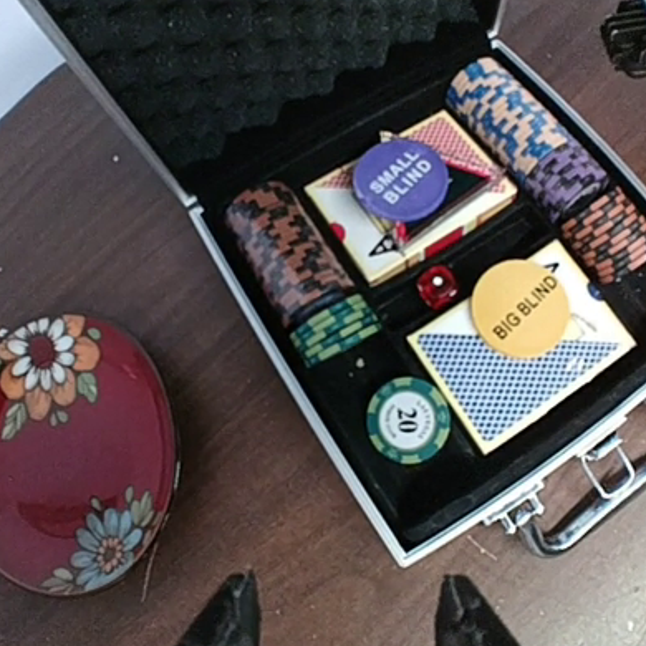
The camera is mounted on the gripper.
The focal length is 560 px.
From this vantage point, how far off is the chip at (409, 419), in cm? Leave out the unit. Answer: 24.9
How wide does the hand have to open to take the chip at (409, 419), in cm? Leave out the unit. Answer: 3.9
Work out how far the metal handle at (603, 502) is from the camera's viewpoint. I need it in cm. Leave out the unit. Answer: 23.2
